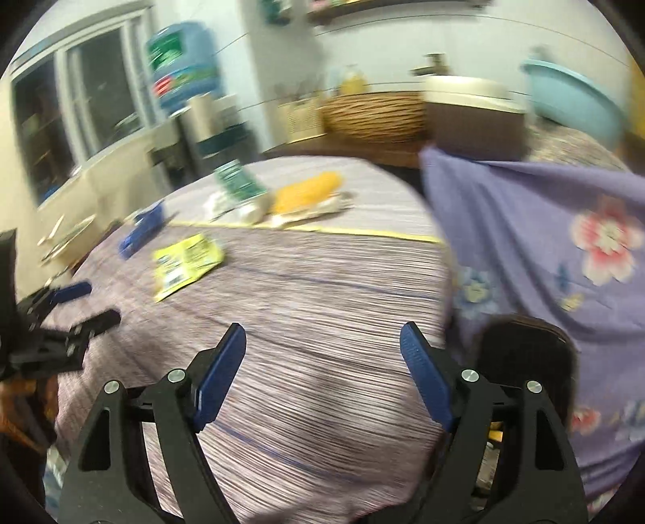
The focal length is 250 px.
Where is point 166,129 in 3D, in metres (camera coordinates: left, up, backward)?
(0.586, 0.491, -0.694)

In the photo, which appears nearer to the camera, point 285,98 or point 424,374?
point 424,374

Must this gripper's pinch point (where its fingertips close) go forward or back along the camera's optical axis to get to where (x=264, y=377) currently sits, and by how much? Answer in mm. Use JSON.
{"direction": "forward", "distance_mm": 44}

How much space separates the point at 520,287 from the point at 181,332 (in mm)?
585

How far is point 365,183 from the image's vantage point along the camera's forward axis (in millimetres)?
411

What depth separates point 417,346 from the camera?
9.5 centimetres

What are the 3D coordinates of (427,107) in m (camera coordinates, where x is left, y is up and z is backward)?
(-0.234, 0.344, -0.445)

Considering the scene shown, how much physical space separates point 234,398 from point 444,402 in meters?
0.156

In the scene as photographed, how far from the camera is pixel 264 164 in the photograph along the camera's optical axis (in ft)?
2.019

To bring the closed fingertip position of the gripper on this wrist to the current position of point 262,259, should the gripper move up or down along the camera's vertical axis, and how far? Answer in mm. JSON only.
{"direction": "up", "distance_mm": 38}

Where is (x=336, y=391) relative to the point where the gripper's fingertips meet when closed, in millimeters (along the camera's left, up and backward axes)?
(-8, -55, -28)

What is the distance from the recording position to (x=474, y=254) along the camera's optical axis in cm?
50.6

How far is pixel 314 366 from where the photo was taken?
17.6 centimetres

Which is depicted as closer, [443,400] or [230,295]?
[443,400]

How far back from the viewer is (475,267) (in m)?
0.518

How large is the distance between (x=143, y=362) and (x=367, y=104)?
2.221ft

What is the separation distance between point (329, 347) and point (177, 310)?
182 millimetres

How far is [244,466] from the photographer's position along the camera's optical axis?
4.59 inches

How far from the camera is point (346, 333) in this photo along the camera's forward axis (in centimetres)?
19.5

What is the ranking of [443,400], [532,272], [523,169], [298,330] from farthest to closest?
1. [532,272]
2. [523,169]
3. [298,330]
4. [443,400]

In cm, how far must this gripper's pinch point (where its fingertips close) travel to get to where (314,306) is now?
9.4

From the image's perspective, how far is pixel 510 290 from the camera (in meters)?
0.424

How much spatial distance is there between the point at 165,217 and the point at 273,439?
1.752 feet

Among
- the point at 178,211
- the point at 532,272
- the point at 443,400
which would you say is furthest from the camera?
the point at 178,211

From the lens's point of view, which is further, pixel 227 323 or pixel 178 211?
pixel 178 211

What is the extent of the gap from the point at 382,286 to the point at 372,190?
212 mm

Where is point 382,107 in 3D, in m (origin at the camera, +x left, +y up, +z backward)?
(-0.150, 0.384, -0.526)
